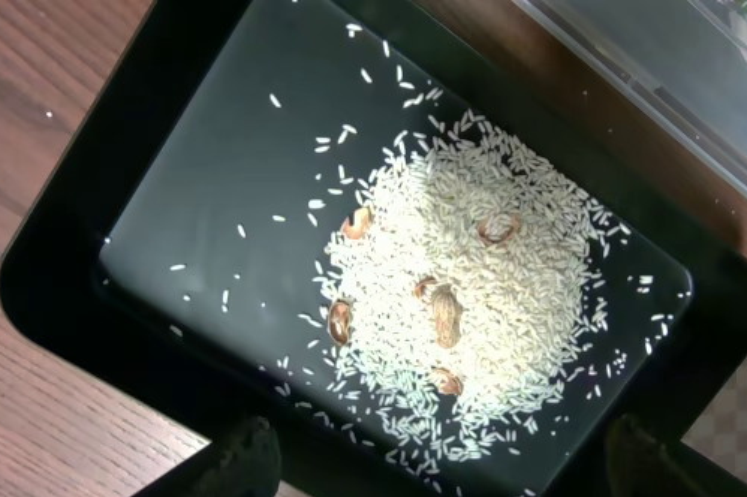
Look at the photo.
Along the direction of approach, how far does the shallow black tray @ [92, 322] lie ahead of the tips? Don't use digits. eleven centimetres
The shallow black tray @ [92, 322], relative to the gripper: left side or right side? left
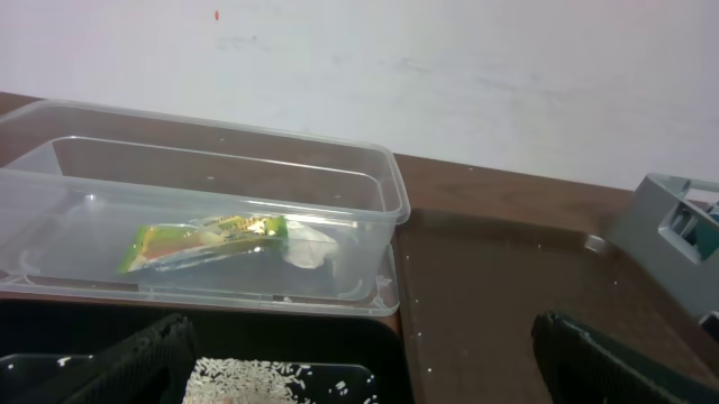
Along the direction of approach, how far does the brown tray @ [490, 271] lie ahead of the tips? Don't use digits. twenty-five centimetres
The brown tray, relative to the gripper: left side or right side? right
